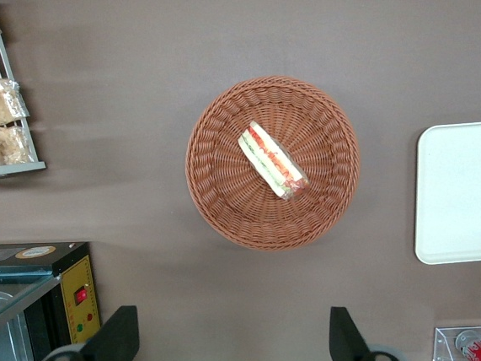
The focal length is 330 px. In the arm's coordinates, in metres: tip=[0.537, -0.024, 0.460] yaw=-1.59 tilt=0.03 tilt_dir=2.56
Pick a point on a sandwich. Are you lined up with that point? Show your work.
Sandwich: pixel (273, 161)
Spot straight below the gripper: (256, 189)
Error right in the picture ≈ 0.029 m
Error up in the picture ≈ 0.055 m
Picture right, in the arm's axes = (cos(yaw), sin(yaw)) = (cos(-1.59), sin(-1.59)) = (-0.019, -1.000)
Picture up, in the arm's axes = (-sin(yaw), cos(yaw)) = (1.000, -0.019)
Move = error right * picture right + error up * picture up = 0.029 * (-0.019, -1.000) + 0.055 * (1.000, -0.019) = (0.054, -0.030) m
New position = tip + move = (0.537, -0.024) + (0.054, -0.030) = (0.591, -0.054) m
Length of the move = sqrt(0.054^2 + (-0.030)^2) = 0.062 m
Lined up (within 0.02 m)? 0.062 >= 0.02, so no
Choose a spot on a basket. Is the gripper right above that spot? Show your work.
Basket: pixel (216, 194)
Spot straight below the gripper: (256, 189)
Error right in the picture ≈ -0.073 m
Error up in the picture ≈ -0.008 m
Picture right, in the arm's axes = (cos(yaw), sin(yaw)) = (cos(-1.59), sin(-1.59)) = (-0.019, -1.000)
Picture up, in the arm's axes = (-sin(yaw), cos(yaw)) = (1.000, -0.019)
Move = error right * picture right + error up * picture up = -0.073 * (-0.019, -1.000) + (-0.008) * (1.000, -0.019) = (-0.007, 0.073) m
New position = tip + move = (0.537, -0.024) + (-0.007, 0.073) = (0.530, 0.049) m
Length of the move = sqrt((-0.007)^2 + 0.073^2) = 0.073 m
Lined up (within 0.02 m)? 0.073 >= 0.02, so no
